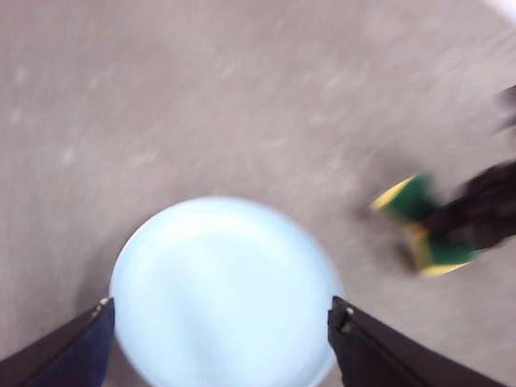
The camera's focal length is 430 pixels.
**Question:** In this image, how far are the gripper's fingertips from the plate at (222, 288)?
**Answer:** 25 cm

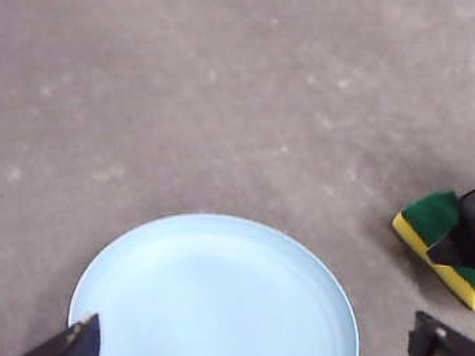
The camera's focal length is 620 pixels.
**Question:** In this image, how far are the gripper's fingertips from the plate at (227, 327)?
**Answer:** 32 cm

